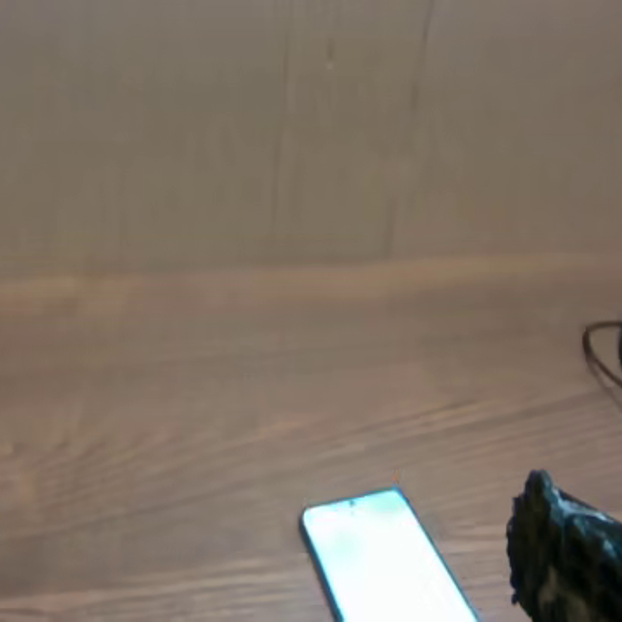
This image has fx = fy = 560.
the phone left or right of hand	Right
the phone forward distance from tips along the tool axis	6.9 in
